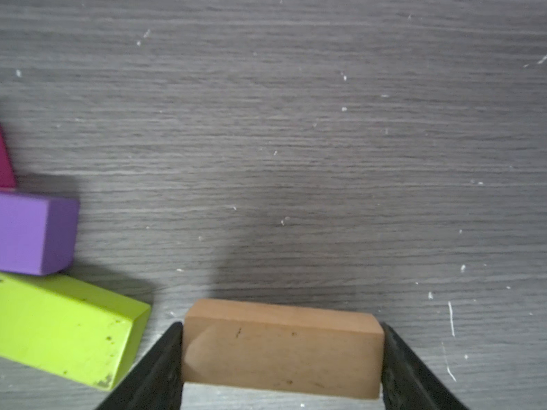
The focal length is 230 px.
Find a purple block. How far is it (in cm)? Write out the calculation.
Location: (25, 227)
Endpoints: (19, 272), (27, 194)
Apparent span = sqrt((27 - 19)^2 + (272 - 194)^2) = 78 px
Real span ≈ 3.0 cm
Depth = focal length * real span / apparent span = 230 * 3.0 / 78 = 8.8 cm
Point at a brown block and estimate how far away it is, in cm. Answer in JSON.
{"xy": [256, 345], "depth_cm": 8.5}
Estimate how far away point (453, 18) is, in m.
0.12
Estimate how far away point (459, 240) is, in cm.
11.9
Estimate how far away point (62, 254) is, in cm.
10.2
